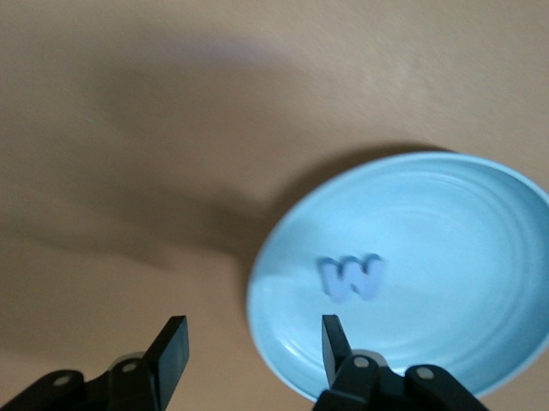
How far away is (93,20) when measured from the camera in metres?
0.166

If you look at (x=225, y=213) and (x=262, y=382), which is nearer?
(x=225, y=213)

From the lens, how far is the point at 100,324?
0.239m

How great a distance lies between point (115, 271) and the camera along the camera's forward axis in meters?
0.222

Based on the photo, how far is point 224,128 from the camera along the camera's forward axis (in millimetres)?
186

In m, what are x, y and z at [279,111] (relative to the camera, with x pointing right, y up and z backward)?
(0.002, 0.052, -0.183)

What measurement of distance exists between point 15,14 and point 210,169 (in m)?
0.121

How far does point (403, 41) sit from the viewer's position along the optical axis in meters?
0.169

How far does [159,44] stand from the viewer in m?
0.170

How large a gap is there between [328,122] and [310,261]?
0.087 meters

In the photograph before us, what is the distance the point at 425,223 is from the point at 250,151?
4.53 inches

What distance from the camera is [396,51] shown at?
171 millimetres

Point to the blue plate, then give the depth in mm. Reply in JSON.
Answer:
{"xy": [463, 206], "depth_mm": 199}

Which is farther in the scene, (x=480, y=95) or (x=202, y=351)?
(x=202, y=351)

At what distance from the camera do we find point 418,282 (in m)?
0.221

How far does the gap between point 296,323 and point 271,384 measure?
70 mm

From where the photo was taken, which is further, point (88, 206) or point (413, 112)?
point (88, 206)

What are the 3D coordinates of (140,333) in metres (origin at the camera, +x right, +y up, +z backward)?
(-0.100, -0.093, -0.242)
